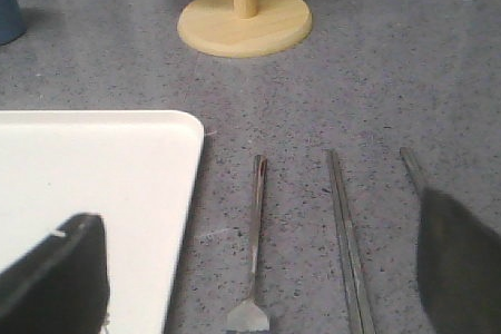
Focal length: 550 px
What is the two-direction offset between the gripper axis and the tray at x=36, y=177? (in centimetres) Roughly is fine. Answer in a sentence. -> The gripper should go 17 centimetres to the left and 13 centimetres down.
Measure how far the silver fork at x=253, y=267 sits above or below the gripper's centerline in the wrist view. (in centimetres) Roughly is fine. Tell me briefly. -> Looks like 15 centimetres down.
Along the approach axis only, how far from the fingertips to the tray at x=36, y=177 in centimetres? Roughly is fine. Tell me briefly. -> Approx. 27 centimetres.
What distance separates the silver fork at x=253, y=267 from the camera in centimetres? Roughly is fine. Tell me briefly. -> 34 centimetres from the camera.
